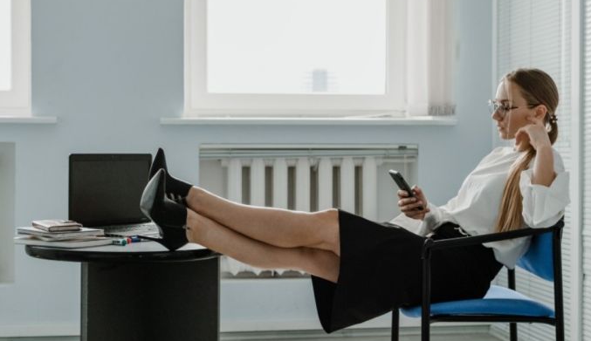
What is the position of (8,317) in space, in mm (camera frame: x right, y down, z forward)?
(-1248, 638, 3581)

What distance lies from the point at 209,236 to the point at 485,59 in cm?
218

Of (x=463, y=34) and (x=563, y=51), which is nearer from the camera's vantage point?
(x=563, y=51)

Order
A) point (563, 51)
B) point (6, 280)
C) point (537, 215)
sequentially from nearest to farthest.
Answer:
point (537, 215) < point (563, 51) < point (6, 280)

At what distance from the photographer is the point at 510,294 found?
2283mm

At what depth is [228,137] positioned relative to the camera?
3.67 metres

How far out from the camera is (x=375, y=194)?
3.75 meters

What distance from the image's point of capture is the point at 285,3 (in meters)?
3.89

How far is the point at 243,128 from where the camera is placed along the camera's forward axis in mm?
3675

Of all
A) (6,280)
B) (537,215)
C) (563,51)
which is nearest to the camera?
(537,215)

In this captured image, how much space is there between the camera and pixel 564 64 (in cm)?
318

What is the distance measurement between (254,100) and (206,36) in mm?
369

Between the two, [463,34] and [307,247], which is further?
[463,34]

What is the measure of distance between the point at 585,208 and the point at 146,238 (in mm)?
1702

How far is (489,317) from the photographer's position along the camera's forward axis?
2097mm

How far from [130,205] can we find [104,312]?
0.40m

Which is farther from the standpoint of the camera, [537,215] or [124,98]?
[124,98]

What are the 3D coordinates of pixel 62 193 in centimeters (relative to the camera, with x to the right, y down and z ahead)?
(-102, 10, 360)

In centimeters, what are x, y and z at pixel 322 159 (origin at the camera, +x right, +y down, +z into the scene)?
(12, -5, 372)

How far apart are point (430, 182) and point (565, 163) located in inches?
30.5

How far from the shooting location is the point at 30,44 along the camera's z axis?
3.67m

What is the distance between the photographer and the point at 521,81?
239cm

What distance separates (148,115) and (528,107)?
1.83 m
